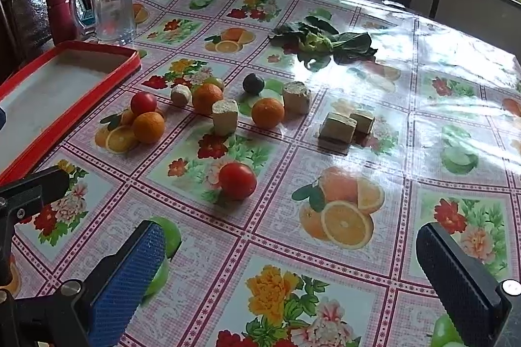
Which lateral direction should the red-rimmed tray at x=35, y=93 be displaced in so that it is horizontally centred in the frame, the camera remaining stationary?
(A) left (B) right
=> B
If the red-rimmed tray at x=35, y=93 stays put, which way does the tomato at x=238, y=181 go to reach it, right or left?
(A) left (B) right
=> A
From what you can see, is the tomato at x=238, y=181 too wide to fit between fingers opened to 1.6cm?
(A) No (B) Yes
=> B
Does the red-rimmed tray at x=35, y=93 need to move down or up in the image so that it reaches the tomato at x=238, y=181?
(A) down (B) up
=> A
